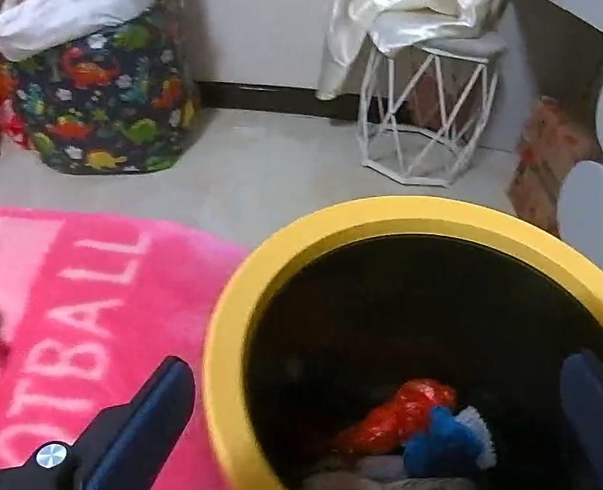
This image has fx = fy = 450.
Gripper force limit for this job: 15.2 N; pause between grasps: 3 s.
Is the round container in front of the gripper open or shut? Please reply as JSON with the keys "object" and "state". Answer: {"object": "round container", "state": "open"}
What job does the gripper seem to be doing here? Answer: Putting items into or taking them out of a bin
How far back from the lens is the yellow-rimmed bin at (241, 329)? Roughly is fine. Say it as you would aloud. Answer: Twenty-three centimetres.
Tell me the distance between the camera and the pink blanket at (138, 323). Roughly is fine. Say it as you would aloud. Answer: Twenty-five centimetres.
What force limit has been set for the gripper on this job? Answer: The gripper force limit is set to 15.2 N.
How far is the dinosaur-print bag at (104, 102) from me, looking through this camera? Roughly is fine. Say it as you would aloud. Answer: Ninety-nine centimetres.
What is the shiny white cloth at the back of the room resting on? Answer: The shiny white cloth is draped over a stool with a white wire frame.
Checking: how far is the dinosaur-print bag at (104, 102) from the yellow-rimmed bin at (241, 329)? Roughly is fine. Say it as you would aloud. Answer: Ninety-seven centimetres.
